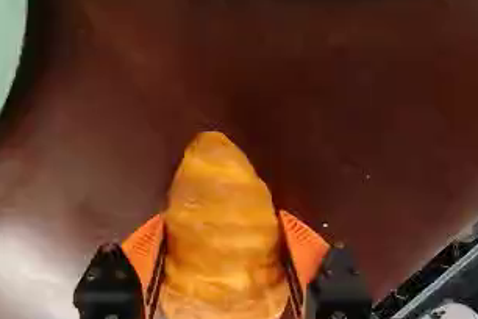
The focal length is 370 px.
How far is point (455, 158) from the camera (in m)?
0.20
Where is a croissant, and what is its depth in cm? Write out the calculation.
Pixel: (225, 291)
Edge pixels: (167, 261), (282, 267)
Apparent span = sqrt((282 - 167)**2 + (267 - 261)**2) = 115 px
True span ~ 5.4 cm
Distance from the camera = focal length * true span / apparent span = 370 * 5.4 / 115 = 17.4 cm
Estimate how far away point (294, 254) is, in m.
0.17
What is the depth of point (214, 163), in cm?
17.1
